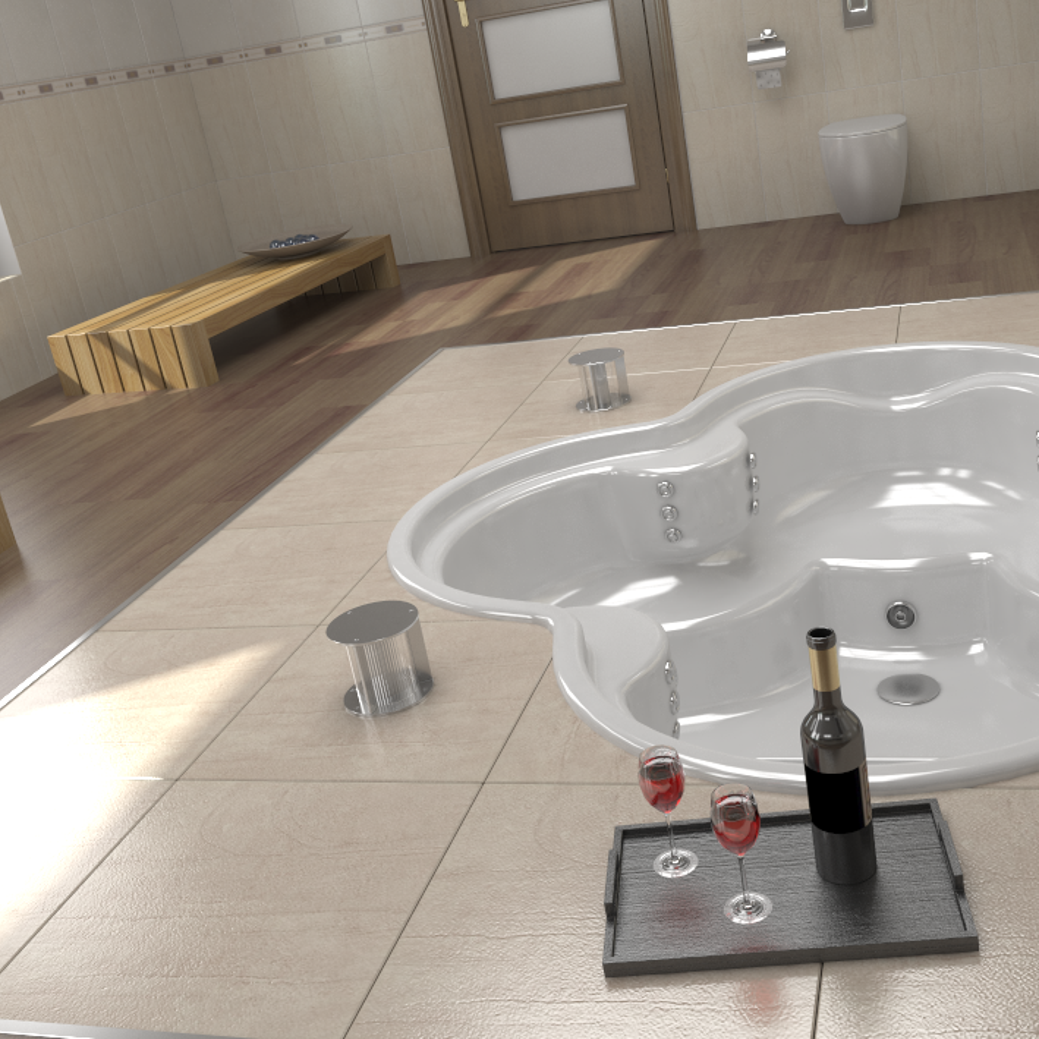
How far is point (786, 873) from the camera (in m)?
1.49
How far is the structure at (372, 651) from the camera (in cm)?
210.7
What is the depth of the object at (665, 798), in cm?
154.8
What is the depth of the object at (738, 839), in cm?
145.1
